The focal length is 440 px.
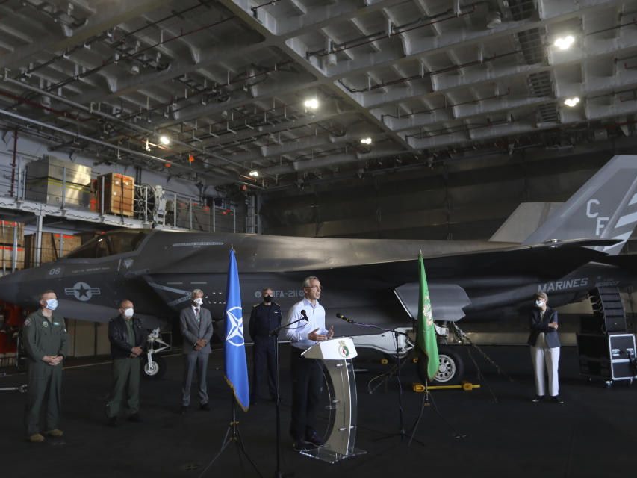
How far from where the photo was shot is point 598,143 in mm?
15534

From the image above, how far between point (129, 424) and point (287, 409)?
6.83ft

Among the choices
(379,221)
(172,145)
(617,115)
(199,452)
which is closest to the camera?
(199,452)

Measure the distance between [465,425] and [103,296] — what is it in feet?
22.6

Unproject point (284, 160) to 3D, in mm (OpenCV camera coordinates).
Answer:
(-1436, -3294, 18385)

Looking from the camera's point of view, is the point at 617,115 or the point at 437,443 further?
the point at 617,115

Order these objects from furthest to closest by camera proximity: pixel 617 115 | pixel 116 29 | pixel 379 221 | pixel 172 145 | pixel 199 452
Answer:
pixel 379 221
pixel 172 145
pixel 617 115
pixel 116 29
pixel 199 452

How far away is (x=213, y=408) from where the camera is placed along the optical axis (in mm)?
6259

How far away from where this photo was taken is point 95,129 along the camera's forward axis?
1438cm

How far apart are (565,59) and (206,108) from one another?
9.35 meters

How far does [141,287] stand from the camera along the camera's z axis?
28.5 feet

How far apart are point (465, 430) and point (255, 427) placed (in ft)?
7.88

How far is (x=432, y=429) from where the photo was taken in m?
4.96

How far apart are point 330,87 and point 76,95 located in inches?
288

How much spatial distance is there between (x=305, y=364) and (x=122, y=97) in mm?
11301

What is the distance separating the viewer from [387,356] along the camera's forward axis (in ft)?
35.9

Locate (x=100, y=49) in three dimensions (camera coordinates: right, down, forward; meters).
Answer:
(-5.25, -4.56, 10.56)

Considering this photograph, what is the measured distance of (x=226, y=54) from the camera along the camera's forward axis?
33.0 feet

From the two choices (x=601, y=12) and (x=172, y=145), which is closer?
(x=601, y=12)

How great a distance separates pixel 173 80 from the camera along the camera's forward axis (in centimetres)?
1191

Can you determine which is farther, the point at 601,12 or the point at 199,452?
the point at 601,12

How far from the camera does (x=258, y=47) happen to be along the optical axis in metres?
9.71

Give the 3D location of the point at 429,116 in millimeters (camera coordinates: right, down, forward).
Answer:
(3588, -3962, 14203)
